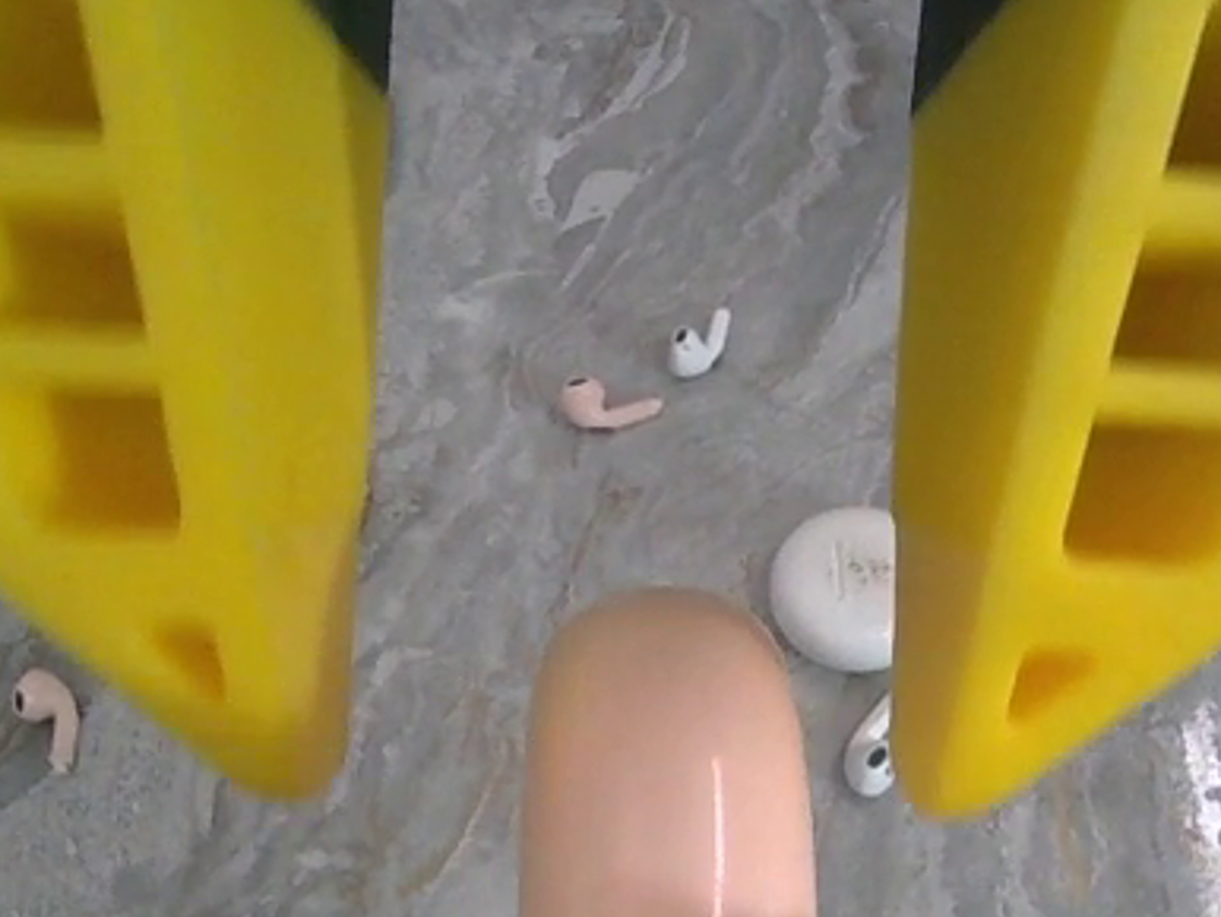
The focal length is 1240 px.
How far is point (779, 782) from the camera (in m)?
0.077
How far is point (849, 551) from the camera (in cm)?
34.7
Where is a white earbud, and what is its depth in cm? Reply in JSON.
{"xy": [694, 355], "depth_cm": 39.6}
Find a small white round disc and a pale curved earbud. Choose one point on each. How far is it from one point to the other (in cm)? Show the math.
Small white round disc: pixel (836, 567), depth ≈ 34.5 cm
Pale curved earbud: pixel (42, 697), depth ≈ 36.0 cm
Offset in the image plane ≈ 23.2 cm
Depth offset = 36.0 - 34.5 = 1.5 cm
Total distance = sqrt(offset in the image plane^2 + depth offset^2) = sqrt(23.2^2 + 1.5^2) = 23.2 cm
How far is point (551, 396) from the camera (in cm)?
40.4
